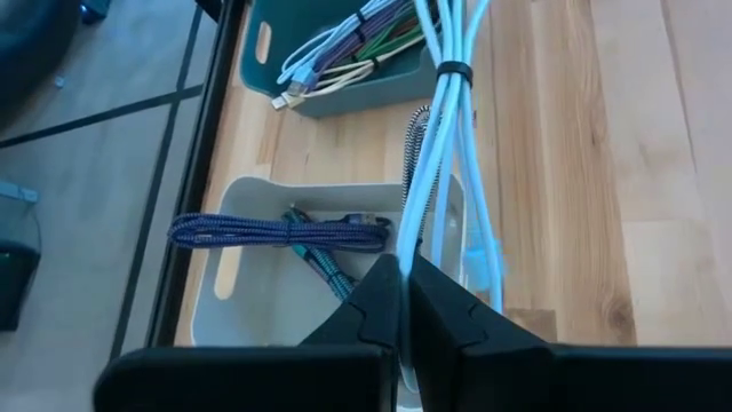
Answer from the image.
From where the picture was taken, point x=585, y=124 is about 27.6 centimeters away.
As for point x=110, y=242 and point x=703, y=185, the farther away is point x=110, y=242.
Judging by eye, point x=588, y=334 is 23.6 centimeters from the camera.
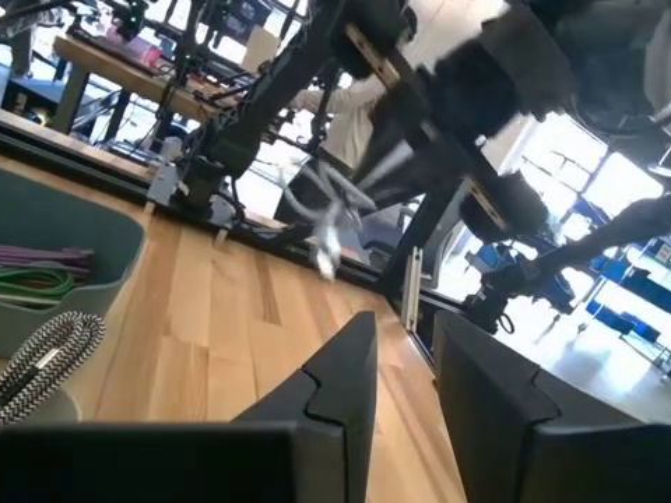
From where the picture was taken, point x=98, y=62 is about 171.0 centimeters away.
As for point x=663, y=454 and point x=51, y=326, the farther away is point x=51, y=326.
Judging by eye, point x=55, y=134 is 74.0 centimeters from the camera.
